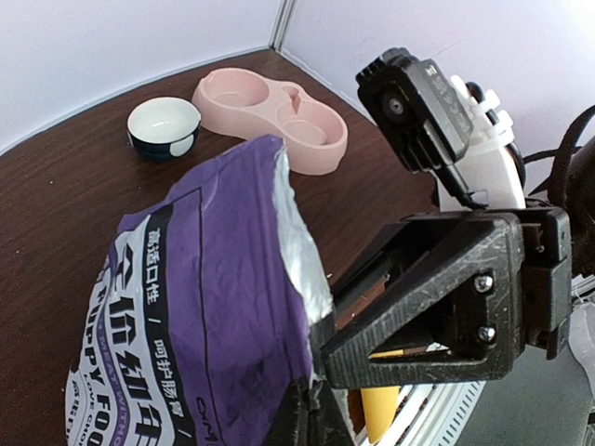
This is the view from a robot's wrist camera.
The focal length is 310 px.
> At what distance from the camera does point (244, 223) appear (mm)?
The z-distance from the camera to point (244, 223) is 118 mm.
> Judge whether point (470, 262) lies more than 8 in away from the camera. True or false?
False.
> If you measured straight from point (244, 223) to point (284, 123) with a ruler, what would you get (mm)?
Measured point to point, point (244, 223) and point (284, 123) are 473 mm apart.
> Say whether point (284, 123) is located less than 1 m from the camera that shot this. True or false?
True.
